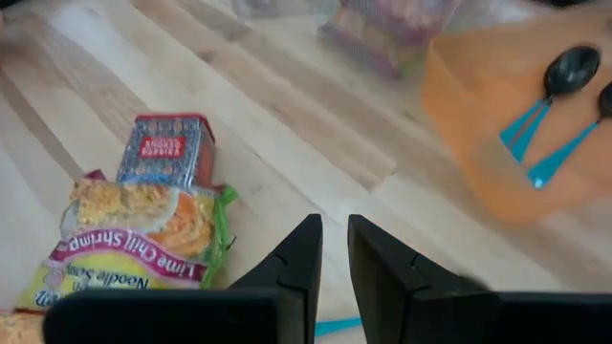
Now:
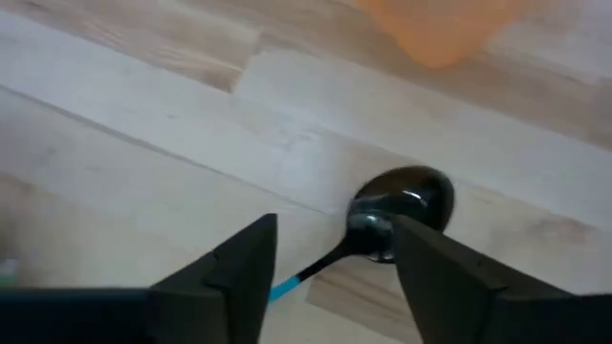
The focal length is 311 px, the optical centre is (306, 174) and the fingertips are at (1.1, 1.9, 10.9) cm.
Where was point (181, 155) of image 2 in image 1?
[335, 220]
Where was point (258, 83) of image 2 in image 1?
[389, 194]
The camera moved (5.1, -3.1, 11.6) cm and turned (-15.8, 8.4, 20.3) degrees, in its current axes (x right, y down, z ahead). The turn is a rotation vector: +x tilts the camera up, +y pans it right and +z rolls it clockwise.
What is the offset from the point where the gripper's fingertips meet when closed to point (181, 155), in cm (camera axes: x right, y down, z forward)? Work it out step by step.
In image 1: (335, 220)
Lens distortion: small
Without the rotation = (335, 220) rotated by (15.8, -8.4, -20.3) degrees = (289, 130)
Parallax in x = 289 - 181 = 108 px
Pixels from centre = 289 - 306 = -17 px
Depth = (focal length * move right - pixels from centre * move ahead) / parallax = (311 * 5.1 - (-17) * 11.6) / 108 = (1586.1 - (-197.2)) / 108 = 1783.3 / 108 = 16.5 cm
Right of the camera = (x - centre x) * depth / focal length = (181 - 306) * 16.5 / 311 = -6.6 cm
Down from the camera = (y - centre y) * depth / focal length = (155 - 174) * 16.5 / 311 = -1.0 cm
From the fingertips = (right, down, depth) - fingertips = (-6.6, -1.0, 16.5) - (1.1, 1.9, 10.9) = (-7.7, -2.9, 5.6) cm
Would the fingertips close on that exact spot? no
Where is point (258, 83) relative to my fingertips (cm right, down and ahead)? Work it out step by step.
In image 1: (389, 194)
Lens distortion: small
Without the rotation = (389, 194) rotated by (15.8, -8.4, -20.3) degrees = (331, 87)
Parallax in x = 331 - 258 = 73 px
Pixels from centre = 331 - 306 = 25 px
Depth = (focal length * move right - pixels from centre * move ahead) / parallax = (311 * 5.1 - 25 * 11.6) / 73 = (1586.1 - 290) / 73 = 1296.1 / 73 = 17.8 cm
Right of the camera = (x - centre x) * depth / focal length = (258 - 306) * 17.8 / 311 = -2.7 cm
Down from the camera = (y - centre y) * depth / focal length = (83 - 174) * 17.8 / 311 = -5.2 cm
From the fingertips = (right, down, depth) - fingertips = (-2.7, -5.2, 17.8) - (1.1, 1.9, 10.9) = (-3.8, -7.1, 6.9) cm
Would the fingertips close on that exact spot? no
